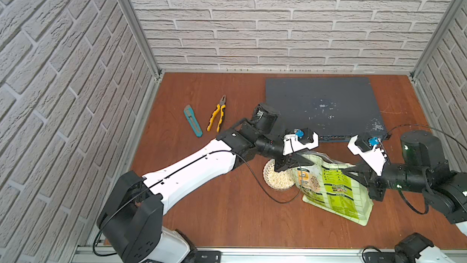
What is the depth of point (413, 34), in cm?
111.2
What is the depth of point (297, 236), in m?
0.811
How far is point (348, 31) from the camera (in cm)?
111.0
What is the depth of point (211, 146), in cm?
56.6
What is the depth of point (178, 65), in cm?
125.1
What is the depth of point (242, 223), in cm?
83.2
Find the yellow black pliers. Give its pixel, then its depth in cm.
(221, 106), 109.2 cm
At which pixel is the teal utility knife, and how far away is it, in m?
(188, 110), 1.084 m
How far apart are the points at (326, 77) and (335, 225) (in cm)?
62.6
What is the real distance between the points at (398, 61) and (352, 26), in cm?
30.5
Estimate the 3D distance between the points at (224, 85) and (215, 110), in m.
0.149
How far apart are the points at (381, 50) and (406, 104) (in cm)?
25.4
